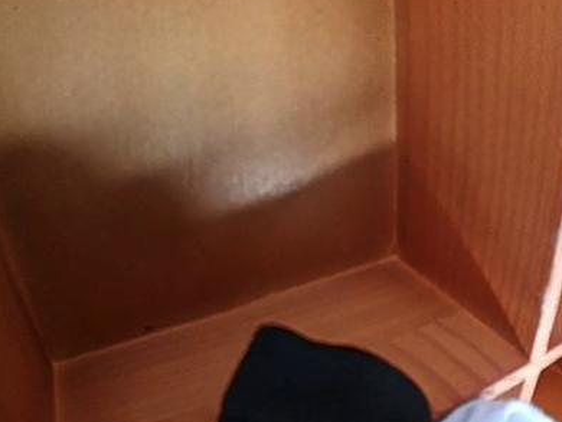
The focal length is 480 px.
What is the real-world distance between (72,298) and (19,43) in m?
0.047

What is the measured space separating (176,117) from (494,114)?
5.4cm

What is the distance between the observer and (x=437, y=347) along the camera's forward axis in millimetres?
86

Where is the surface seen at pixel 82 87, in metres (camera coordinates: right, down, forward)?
(-0.032, -0.021, 0.074)

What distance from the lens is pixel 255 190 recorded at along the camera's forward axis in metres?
0.093

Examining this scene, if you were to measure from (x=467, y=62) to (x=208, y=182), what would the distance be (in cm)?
5.1

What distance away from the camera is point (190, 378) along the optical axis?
0.276ft

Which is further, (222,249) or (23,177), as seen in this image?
(222,249)

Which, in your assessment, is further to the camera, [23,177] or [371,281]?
[371,281]

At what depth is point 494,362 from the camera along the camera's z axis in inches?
3.15

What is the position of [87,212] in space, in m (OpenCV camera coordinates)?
(-0.034, 0.000, 0.081)

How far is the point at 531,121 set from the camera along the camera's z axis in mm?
69

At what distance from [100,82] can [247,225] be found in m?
0.039

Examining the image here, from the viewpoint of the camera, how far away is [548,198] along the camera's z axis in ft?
0.227

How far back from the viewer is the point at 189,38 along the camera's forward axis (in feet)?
0.255

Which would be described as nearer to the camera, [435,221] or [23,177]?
[23,177]

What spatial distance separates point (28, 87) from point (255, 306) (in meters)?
0.063

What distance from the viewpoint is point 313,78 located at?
0.089 metres

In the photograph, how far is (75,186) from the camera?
79 millimetres

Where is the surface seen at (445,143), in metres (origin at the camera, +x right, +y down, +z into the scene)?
(0.031, -0.013, 0.089)

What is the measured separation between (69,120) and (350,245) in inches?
2.54
